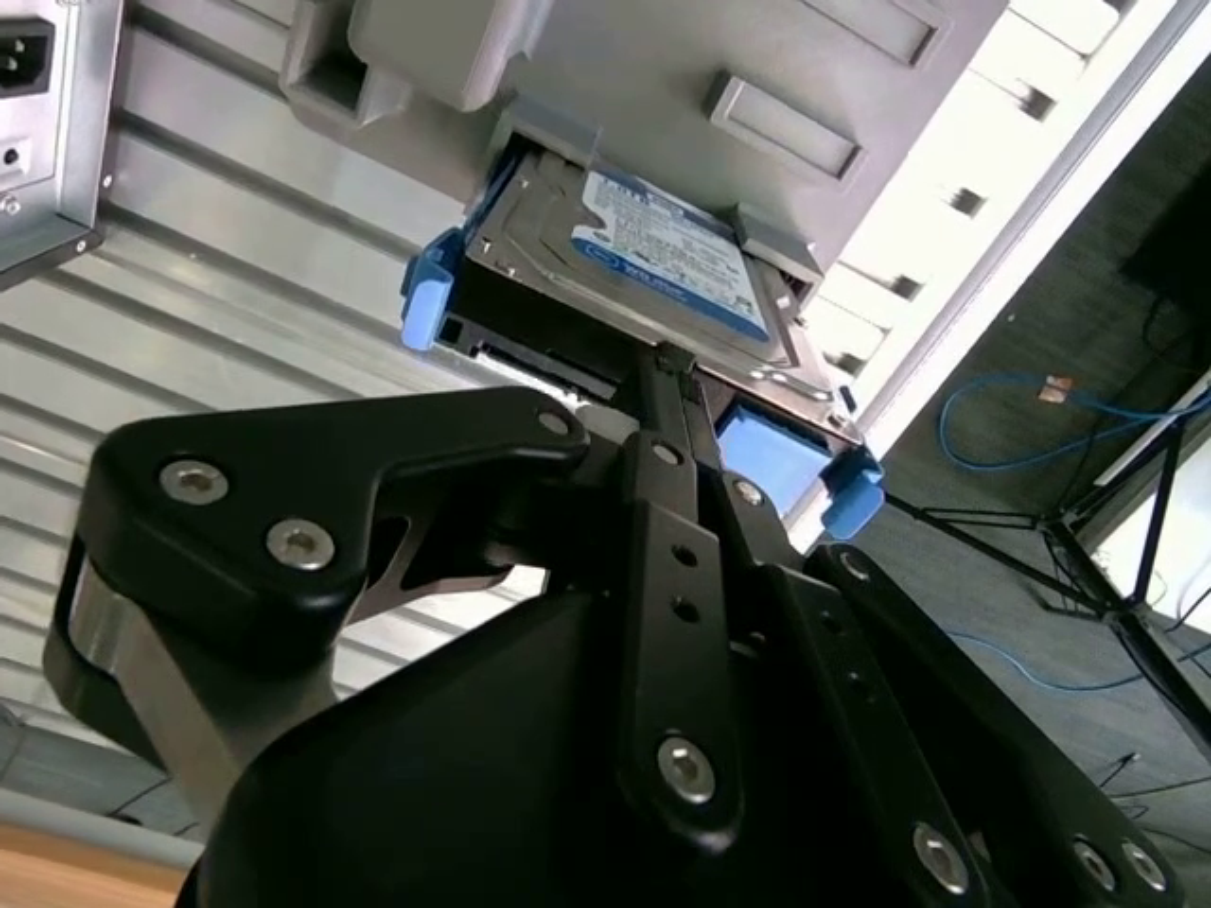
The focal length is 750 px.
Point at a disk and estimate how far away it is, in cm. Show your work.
Position in the image: (634, 256)
Endpoints: (502, 194), (810, 344)
Size in pixels = sqrt((810 - 502)^2 + (344 - 194)^2) = 343 px
Real size ≈ 9.5 cm
Distance from the camera = focal length * real size / size in pixels = 750 * 9.5 / 343 = 20.8 cm
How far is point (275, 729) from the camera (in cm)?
6.8
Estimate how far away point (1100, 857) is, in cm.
7.8
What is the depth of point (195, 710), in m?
0.07
